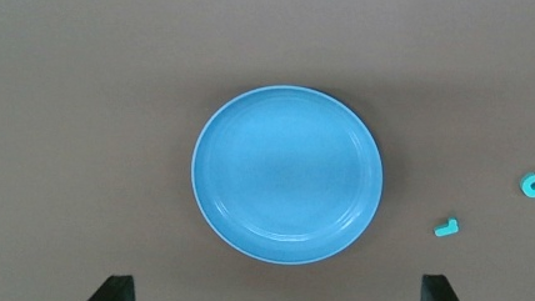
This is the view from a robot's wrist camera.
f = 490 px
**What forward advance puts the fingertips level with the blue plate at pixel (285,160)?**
35.0 centimeters

